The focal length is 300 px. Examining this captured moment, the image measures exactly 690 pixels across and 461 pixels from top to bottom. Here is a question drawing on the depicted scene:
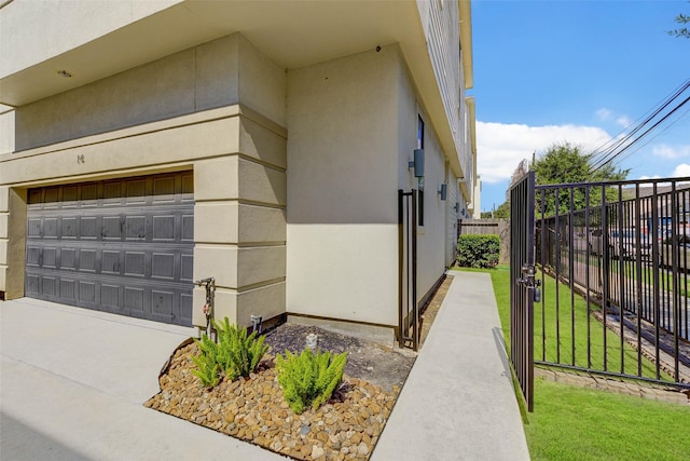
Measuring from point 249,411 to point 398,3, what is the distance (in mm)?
4196

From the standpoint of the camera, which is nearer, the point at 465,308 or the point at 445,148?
the point at 465,308

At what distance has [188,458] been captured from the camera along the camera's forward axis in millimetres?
2160

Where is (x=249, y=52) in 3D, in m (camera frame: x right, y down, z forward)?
(-1.24, -2.31, 3.95)

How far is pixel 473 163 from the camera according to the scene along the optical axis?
2381cm

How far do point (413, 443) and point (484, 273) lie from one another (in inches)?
360

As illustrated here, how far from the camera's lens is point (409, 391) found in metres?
3.02

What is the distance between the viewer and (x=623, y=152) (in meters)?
20.8

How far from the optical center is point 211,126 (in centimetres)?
389

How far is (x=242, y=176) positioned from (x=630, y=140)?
79.4 feet

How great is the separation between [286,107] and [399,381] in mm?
4010

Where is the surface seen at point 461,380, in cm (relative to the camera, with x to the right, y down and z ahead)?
(125, 160, 324)

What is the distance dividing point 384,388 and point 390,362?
60cm

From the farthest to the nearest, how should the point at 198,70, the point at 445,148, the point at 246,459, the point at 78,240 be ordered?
1. the point at 445,148
2. the point at 78,240
3. the point at 198,70
4. the point at 246,459

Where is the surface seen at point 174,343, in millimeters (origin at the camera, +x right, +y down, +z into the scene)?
(-2191, 1452, 3904)

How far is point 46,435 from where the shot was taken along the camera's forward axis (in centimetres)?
242

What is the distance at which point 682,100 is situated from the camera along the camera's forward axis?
984 centimetres

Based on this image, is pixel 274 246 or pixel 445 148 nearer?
pixel 274 246

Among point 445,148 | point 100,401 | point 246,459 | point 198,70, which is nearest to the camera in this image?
point 246,459

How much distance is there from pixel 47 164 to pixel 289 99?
464 centimetres

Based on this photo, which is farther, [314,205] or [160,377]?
[314,205]

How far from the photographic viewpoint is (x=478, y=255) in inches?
467

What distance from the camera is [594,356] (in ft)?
12.7
